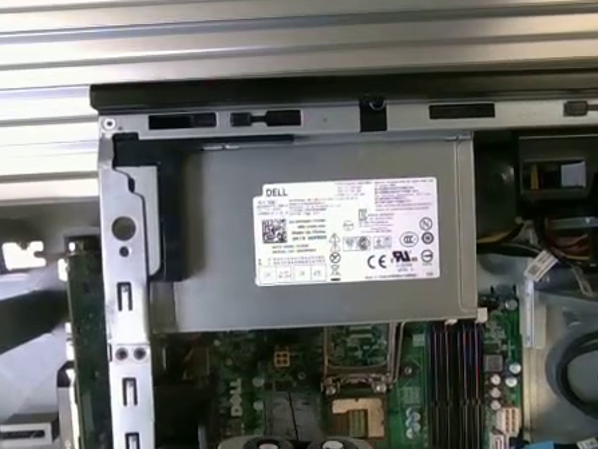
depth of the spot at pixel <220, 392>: 36 centimeters.
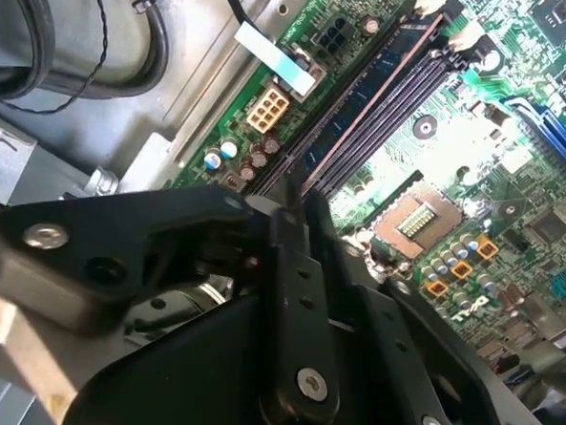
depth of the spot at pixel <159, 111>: 19 centimeters.
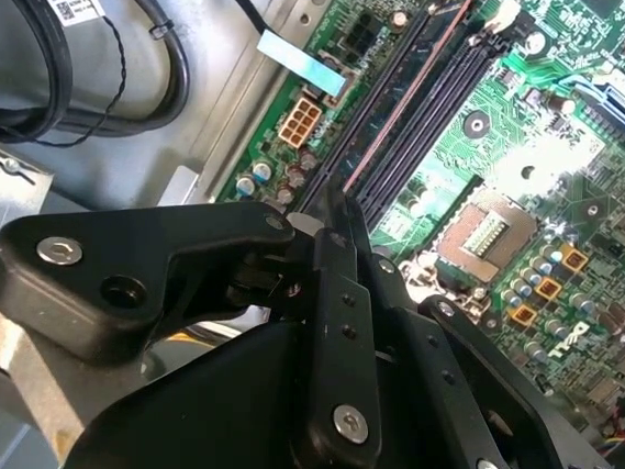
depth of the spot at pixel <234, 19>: 18 centimeters.
